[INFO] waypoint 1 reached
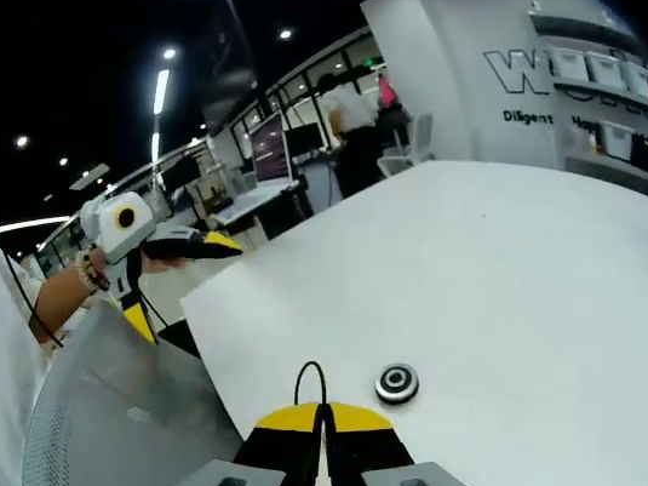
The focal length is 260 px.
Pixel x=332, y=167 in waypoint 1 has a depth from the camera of 220cm.
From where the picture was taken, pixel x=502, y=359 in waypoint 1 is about 20cm away.
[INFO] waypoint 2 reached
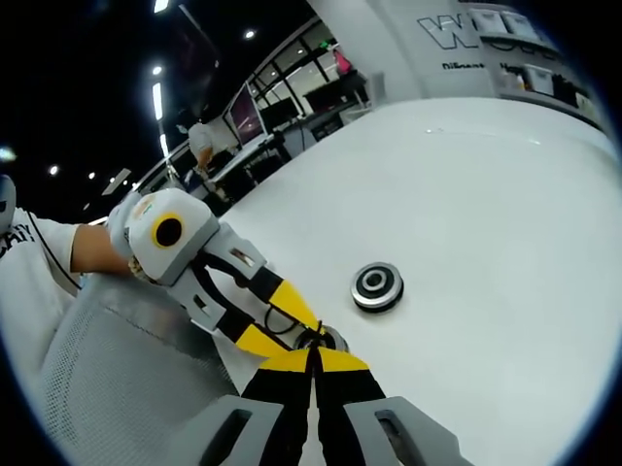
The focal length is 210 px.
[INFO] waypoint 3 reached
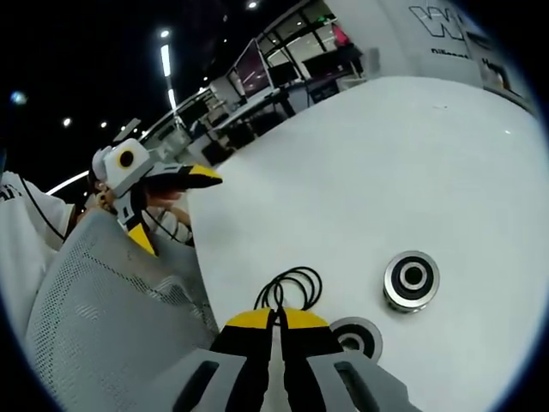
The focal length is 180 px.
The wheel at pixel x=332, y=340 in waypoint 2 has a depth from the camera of 13cm.
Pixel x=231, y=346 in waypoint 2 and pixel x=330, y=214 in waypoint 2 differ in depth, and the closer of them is pixel x=231, y=346 in waypoint 2.
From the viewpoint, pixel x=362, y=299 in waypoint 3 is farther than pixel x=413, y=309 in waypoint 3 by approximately 3cm.
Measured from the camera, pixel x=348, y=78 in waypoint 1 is 338cm away.
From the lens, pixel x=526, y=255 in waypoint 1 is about 33cm away.
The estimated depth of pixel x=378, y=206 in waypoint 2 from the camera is 26cm.
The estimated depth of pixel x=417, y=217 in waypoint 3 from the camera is 13cm.
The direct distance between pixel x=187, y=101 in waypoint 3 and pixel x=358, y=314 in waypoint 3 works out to 582cm.
